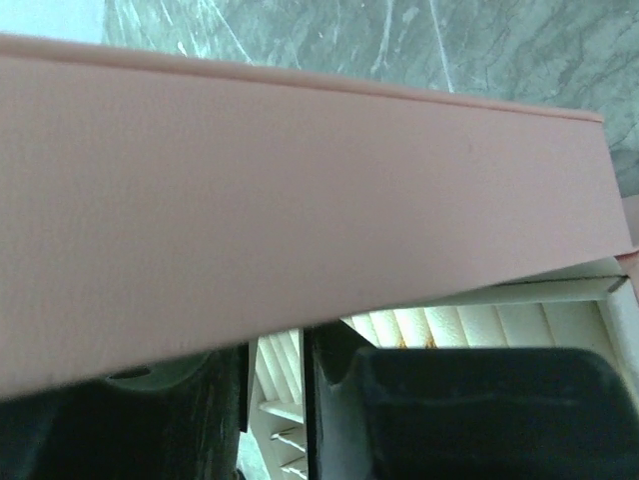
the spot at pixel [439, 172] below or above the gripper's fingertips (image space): above
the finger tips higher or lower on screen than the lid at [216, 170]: lower
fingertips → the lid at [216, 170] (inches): 4.2
